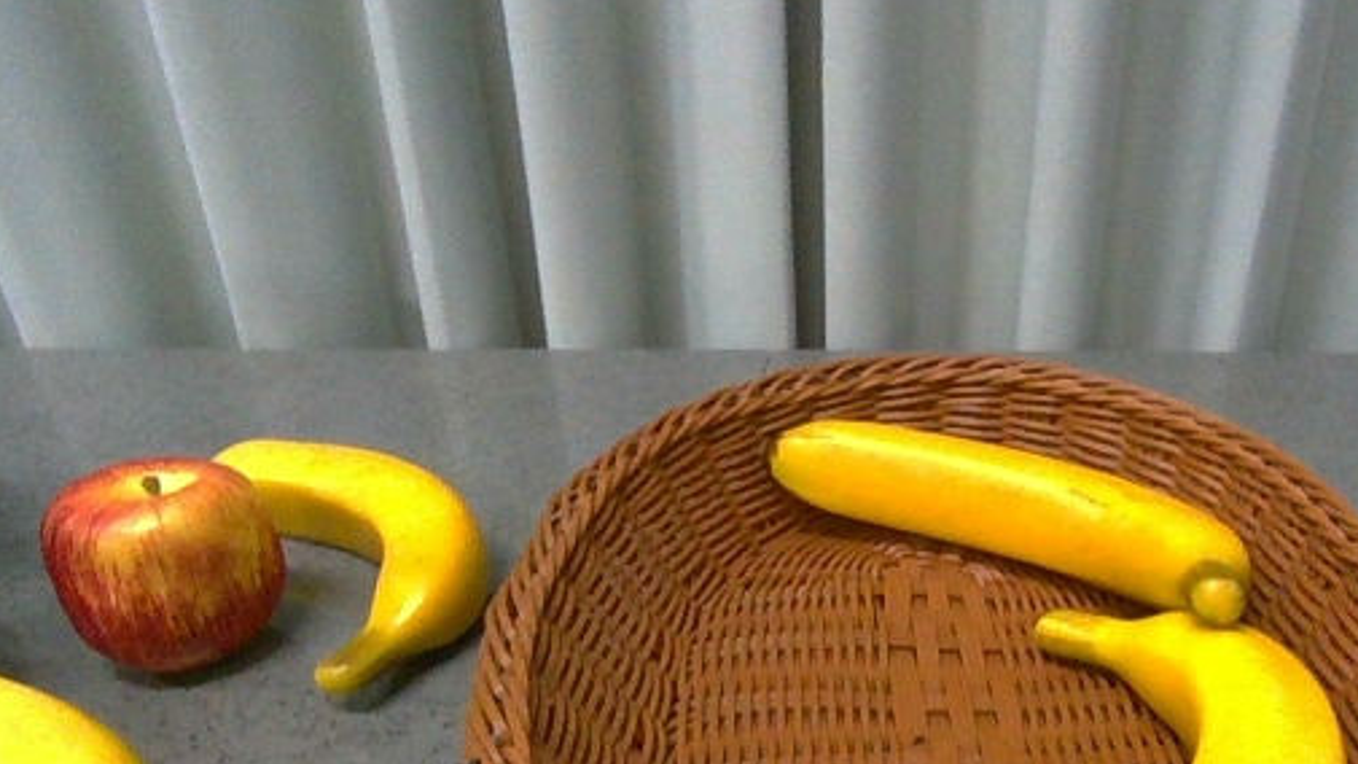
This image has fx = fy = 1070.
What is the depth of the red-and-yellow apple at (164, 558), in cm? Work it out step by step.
True span ≈ 7.3 cm
Edge pixels: (124, 464), (210, 664)
Span in the image = √((210 − 124)² + (664 − 464)²) = 218 px
Depth = focal length × true span ÷ span in the image = 1070 × 7.3 ÷ 218 = 35.8 cm
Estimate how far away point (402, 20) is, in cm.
58.0
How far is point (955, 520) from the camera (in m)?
0.397
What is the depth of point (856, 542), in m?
0.426
